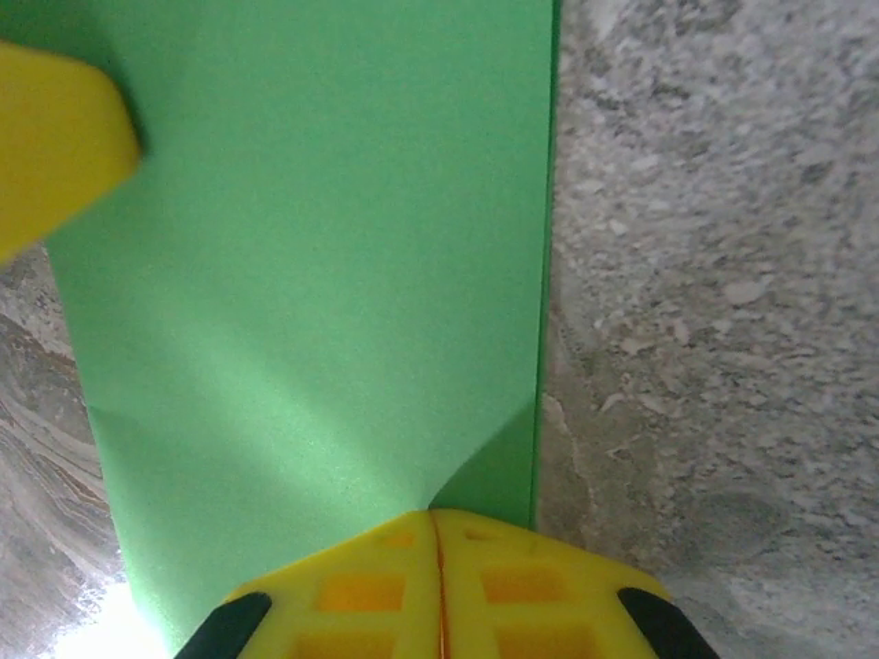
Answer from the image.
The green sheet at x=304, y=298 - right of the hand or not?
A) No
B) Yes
A
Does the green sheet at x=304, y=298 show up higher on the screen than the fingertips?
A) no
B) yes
B
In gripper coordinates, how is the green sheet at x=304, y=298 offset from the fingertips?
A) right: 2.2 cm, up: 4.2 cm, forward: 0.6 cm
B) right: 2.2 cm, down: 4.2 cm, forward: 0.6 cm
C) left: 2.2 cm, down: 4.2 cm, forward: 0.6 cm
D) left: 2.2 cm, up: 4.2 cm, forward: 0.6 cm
D
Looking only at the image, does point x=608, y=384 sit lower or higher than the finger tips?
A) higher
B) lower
A
